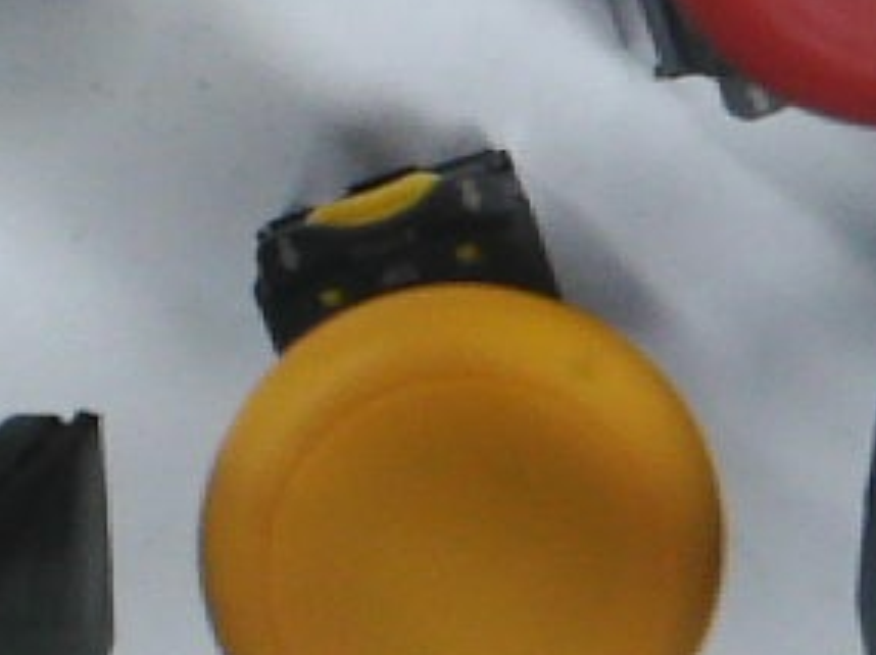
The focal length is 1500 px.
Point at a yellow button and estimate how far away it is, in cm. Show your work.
Location: (464, 506)
Edge pixels: (203, 541), (721, 541)
Span in the image = 721 - 203 = 518 px
True span: about 3.8 cm
Distance from the camera = focal length * true span / span in the image = 1500 * 3.8 / 518 = 11.0 cm
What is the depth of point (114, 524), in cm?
18.2
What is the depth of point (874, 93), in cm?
10.5
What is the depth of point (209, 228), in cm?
17.8
